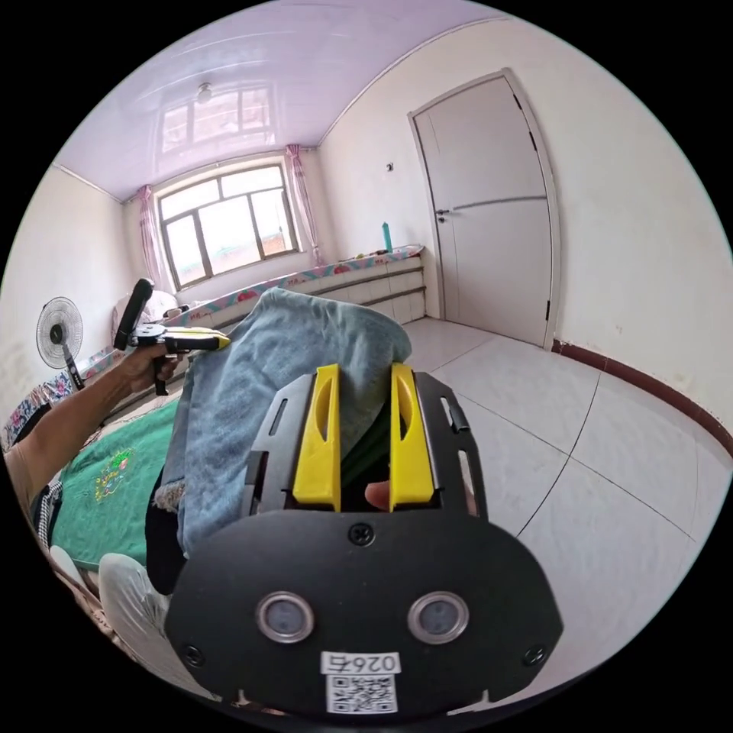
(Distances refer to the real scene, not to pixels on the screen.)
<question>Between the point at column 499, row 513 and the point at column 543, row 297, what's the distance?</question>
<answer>About 5 feet</answer>
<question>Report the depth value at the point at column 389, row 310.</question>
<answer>About 7 feet</answer>
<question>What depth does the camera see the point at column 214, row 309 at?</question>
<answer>About 4 feet</answer>
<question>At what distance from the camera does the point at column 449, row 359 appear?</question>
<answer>About 5 feet</answer>
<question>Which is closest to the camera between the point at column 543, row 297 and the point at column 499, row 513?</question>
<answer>The point at column 499, row 513</answer>
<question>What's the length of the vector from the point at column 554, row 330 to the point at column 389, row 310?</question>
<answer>About 5 feet</answer>
